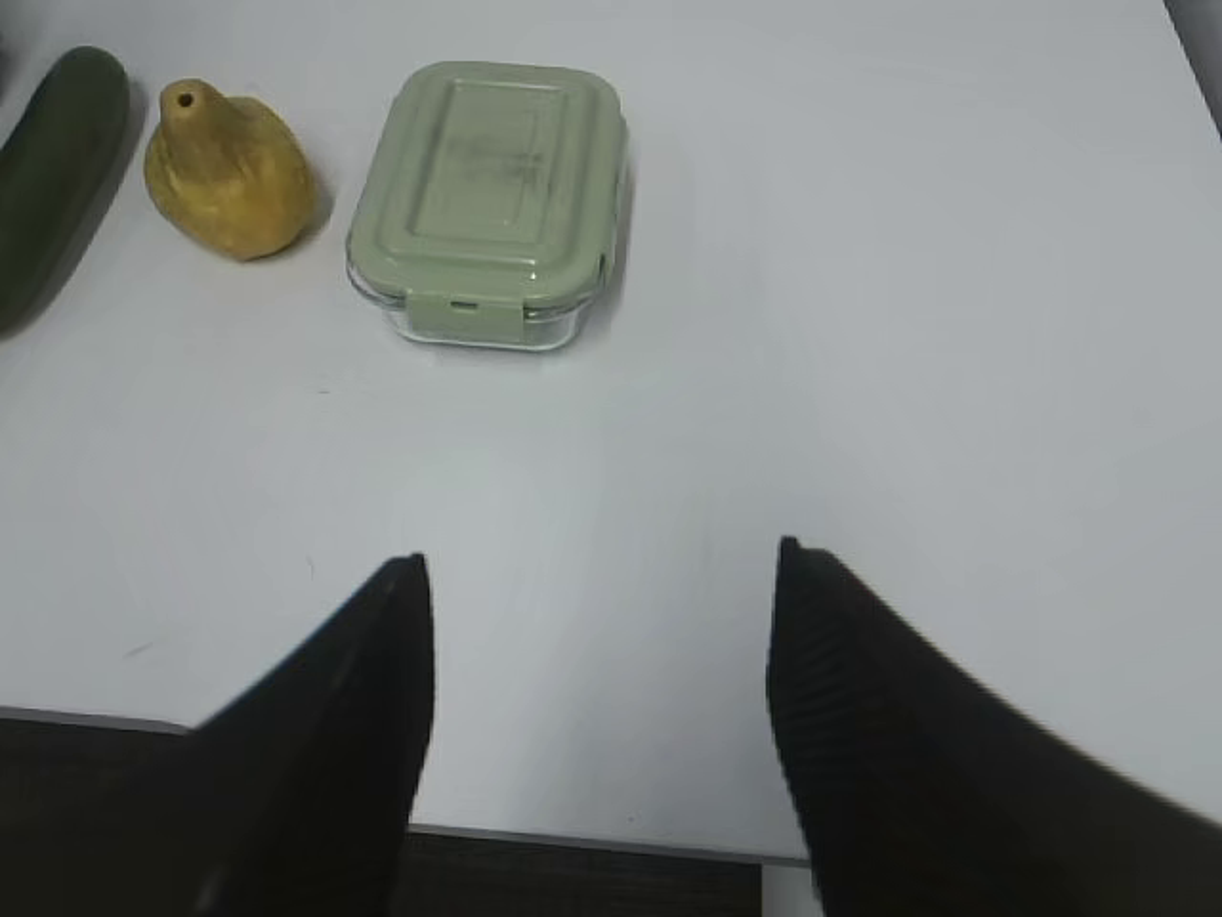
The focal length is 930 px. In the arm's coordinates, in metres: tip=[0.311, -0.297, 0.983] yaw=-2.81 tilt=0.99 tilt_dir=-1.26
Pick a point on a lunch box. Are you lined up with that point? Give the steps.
Lunch box: pixel (487, 201)
Going straight down, the gripper lands at: (575, 860)
Error right in the picture ≈ -0.038 m
Error up in the picture ≈ 0.236 m
Picture right, in the arm's axes = (cos(yaw), sin(yaw)) = (cos(-2.81), sin(-2.81)) = (-0.946, -0.326)
Picture up, in the arm's axes = (-sin(yaw), cos(yaw)) = (0.326, -0.946)
Move = error right × picture right + error up × picture up = -0.038 × (-0.946, -0.326) + 0.236 × (0.326, -0.946) = (0.113, -0.211) m
Target = tip + move = (0.311, -0.297) + (0.113, -0.211) = (0.424, -0.508) m
Distance to move = √(0.113² + (-0.211)²) = 0.239 m
Lined up (within 0.02 m)? 0.239 ≥ 0.02, so no
